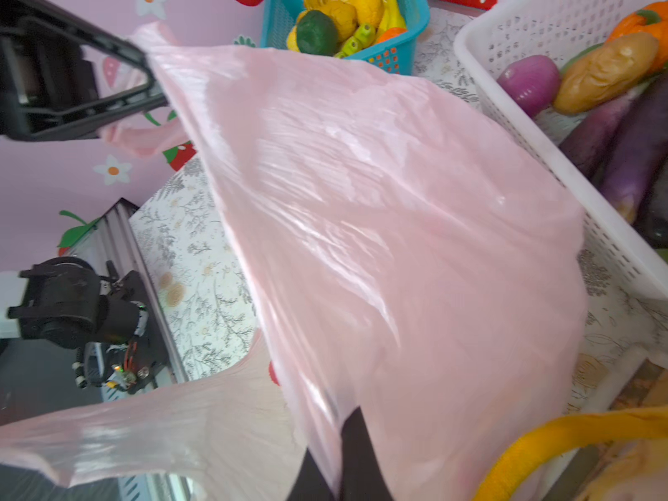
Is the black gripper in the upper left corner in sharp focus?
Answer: No, it's blurry
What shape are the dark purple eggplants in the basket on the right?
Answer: Long and rounded
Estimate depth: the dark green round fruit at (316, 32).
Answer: Roughly 44.7cm.
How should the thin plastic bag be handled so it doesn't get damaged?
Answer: Grip it gently and move it slowly, because the thin film could stretch or tear.
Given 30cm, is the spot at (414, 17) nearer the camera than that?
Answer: No.
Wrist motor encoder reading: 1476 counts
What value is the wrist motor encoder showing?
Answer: 1476 counts
